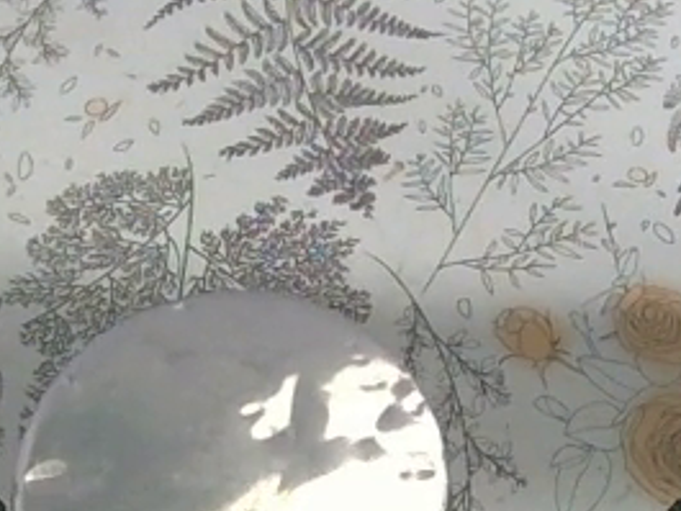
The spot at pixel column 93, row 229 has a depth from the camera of 0.347 meters.
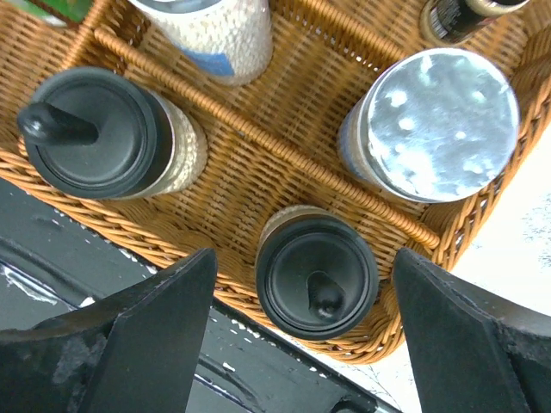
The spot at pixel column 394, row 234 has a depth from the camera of 0.289 meters.
